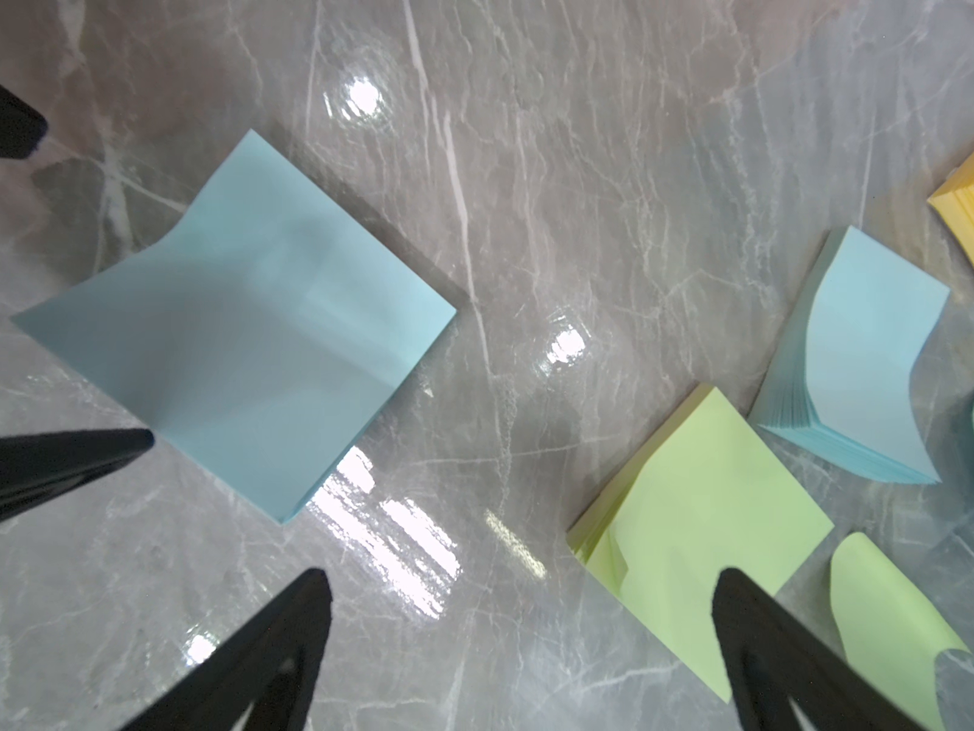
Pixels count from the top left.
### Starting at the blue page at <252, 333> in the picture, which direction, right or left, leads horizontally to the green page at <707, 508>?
right

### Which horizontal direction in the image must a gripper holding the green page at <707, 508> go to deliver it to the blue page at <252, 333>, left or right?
left

